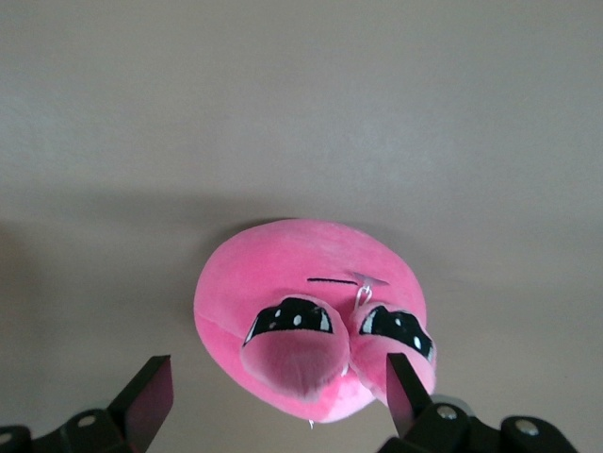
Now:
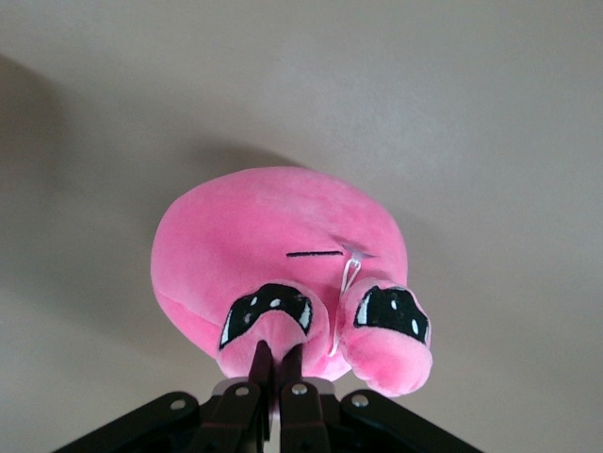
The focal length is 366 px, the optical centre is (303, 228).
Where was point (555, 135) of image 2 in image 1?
[541, 87]
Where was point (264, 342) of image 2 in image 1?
moved
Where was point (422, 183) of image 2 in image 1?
[421, 188]
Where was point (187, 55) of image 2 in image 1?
[133, 149]
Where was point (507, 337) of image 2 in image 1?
[586, 321]
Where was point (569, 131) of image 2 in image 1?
[554, 78]
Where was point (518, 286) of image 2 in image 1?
[573, 259]
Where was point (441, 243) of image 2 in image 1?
[468, 243]
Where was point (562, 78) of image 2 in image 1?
[523, 29]
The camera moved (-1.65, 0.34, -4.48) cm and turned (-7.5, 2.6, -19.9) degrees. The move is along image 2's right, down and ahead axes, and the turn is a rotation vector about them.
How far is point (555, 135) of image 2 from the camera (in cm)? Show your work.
In image 1: (541, 87)
Lens distortion: small
Without the rotation = (541, 87) rotated by (7.5, -2.6, 19.9) degrees = (570, 126)
Parallax in x = 570 - 555 = 15 px
Pixels from centre = 570 - 303 = 267 px
Depth = (focal length * move right - pixels from centre * move ahead) / parallax = (366 * (-1.65) - 267 * (-4.48)) / 15 = (-603.9 - (-1196.16)) / 15 = 592.26 / 15 = 39.5 cm
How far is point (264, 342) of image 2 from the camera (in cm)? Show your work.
In image 1: it moved, so can't triangulate
Depth by eye ~ 15.5 cm
